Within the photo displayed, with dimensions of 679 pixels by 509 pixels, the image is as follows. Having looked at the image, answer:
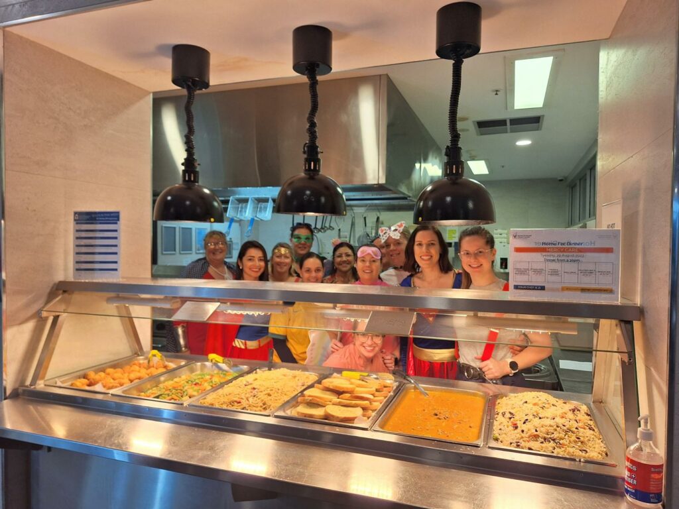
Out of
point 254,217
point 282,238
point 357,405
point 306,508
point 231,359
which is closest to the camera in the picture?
point 306,508

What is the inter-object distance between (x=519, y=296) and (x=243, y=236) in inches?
150

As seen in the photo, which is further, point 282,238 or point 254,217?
point 282,238

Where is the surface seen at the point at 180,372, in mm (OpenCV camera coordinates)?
(-774, 574, 2252)

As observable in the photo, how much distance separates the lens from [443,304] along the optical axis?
1445mm

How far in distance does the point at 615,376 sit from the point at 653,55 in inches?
39.9

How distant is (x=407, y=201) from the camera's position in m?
4.25

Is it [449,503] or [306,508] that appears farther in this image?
[306,508]

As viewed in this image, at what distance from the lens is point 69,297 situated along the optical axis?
6.70ft

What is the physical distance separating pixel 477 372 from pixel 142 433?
148cm

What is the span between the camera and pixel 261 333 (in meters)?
2.83

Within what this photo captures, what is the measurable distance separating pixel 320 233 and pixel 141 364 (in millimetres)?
2597

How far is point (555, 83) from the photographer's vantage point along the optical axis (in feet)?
11.2

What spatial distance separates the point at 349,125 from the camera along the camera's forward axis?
333 centimetres

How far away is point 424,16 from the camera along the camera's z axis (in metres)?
1.58

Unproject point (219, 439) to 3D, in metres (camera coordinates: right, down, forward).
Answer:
(-0.40, 0.62, 1.54)

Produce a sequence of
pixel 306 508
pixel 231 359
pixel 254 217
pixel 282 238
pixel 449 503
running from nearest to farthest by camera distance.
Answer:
1. pixel 449 503
2. pixel 306 508
3. pixel 231 359
4. pixel 254 217
5. pixel 282 238

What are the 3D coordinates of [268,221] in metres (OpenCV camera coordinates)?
(-0.78, -0.37, 5.07)

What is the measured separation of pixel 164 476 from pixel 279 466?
0.52m

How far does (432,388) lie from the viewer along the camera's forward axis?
197 cm

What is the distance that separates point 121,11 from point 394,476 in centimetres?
178

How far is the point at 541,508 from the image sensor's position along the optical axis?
1145mm

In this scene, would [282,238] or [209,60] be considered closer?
[209,60]
